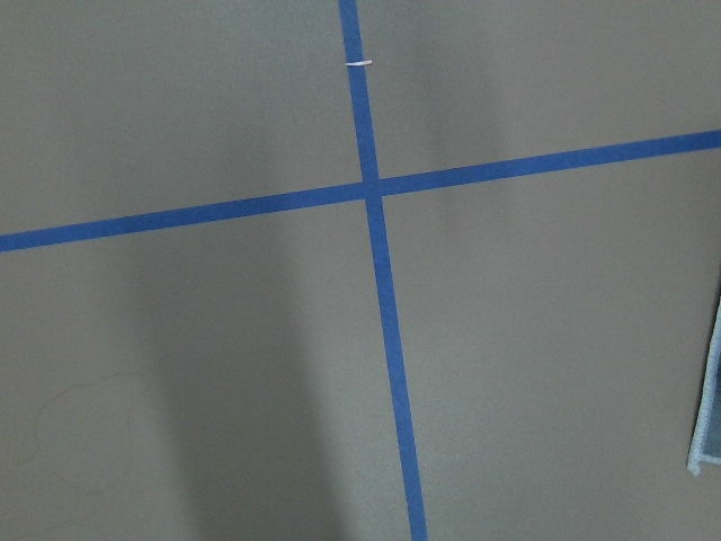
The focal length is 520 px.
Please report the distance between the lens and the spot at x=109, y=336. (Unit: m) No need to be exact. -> 0.32
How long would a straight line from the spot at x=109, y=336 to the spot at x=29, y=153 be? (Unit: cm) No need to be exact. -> 12
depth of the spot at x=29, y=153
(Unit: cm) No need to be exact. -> 31
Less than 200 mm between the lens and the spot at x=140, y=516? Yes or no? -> No
